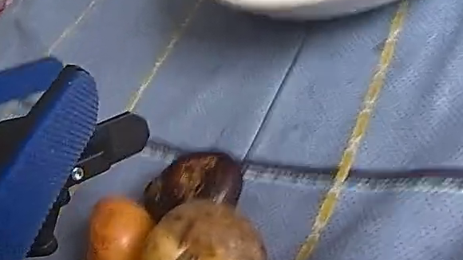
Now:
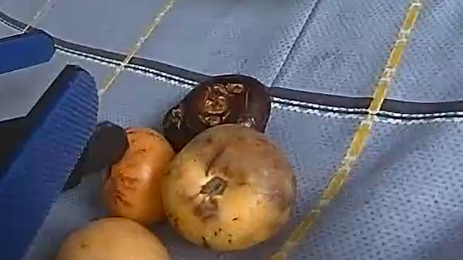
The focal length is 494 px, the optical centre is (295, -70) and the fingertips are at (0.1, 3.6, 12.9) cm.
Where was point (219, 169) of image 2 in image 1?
[191, 243]
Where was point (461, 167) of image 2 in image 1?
[421, 232]
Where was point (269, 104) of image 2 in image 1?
[241, 177]
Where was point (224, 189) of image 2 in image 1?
out of view
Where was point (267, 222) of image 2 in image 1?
out of view
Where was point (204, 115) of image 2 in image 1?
[180, 188]
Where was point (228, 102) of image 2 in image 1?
[201, 177]
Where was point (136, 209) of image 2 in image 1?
out of view
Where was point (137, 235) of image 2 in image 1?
out of view
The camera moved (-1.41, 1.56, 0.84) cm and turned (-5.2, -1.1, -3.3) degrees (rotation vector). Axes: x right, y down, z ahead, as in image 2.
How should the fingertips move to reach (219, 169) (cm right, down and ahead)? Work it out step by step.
Same point in image 1: (191, 243)
Lens distortion: too large to triangulate
Depth: about 14.5 cm
Right of the camera: about -2.4 cm
Down from the camera: about 7.8 cm
From the fingertips = (right, down, depth) - fingertips = (-2.4, 7.8, 14.5) - (0.1, 3.6, 12.9) = (-2.5, 4.2, 1.6) cm
Between the fingers? no
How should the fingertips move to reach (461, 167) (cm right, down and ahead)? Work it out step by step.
Same point in image 1: (421, 232)
Lens distortion: significant, but it mostly cancels in the depth
Without the rotation = (421, 232) rotated by (5.2, 1.1, 3.3) degrees = (409, 181)
Parallax in x = 409 - 461 = -52 px
Pixels from centre = 409 - 295 = 114 px
Depth = (focal length * move right - pixels from centre * move ahead) / parallax = (494 * (-1.41) - 114 * 0.84) / (-52) = (-696.54 - 95.76) / (-52) = -792.3 / (-52) = 15.2 cm
Right of the camera: about 5.8 cm
Down from the camera: about 8.3 cm
From the fingertips = (right, down, depth) - fingertips = (5.8, 8.3, 15.2) - (0.1, 3.6, 12.9) = (5.7, 4.7, 2.3) cm
Between the fingers? no
